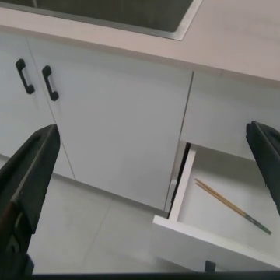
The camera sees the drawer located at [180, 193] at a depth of 61 cm.
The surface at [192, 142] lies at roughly 67 cm from the camera.
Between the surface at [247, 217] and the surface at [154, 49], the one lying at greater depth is the surface at [247, 217].
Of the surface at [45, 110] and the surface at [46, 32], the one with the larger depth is the surface at [45, 110].
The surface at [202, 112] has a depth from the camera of 58 cm.
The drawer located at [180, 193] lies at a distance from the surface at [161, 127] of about 17 cm.
